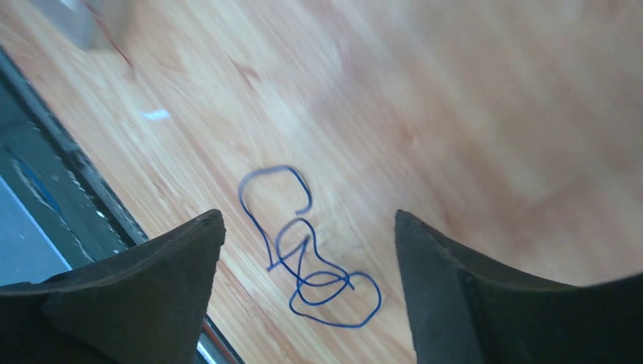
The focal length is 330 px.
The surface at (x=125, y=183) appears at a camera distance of 12.1 inches.
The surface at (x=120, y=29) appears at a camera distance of 9.6 inches.
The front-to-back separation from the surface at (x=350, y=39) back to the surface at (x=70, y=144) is 6.2 inches.
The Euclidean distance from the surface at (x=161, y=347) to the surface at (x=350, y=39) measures 6.5 inches.
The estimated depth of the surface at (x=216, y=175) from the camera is 10.0 inches.
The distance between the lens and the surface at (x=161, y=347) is 3.7 inches.
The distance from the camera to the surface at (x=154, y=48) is 9.5 inches.
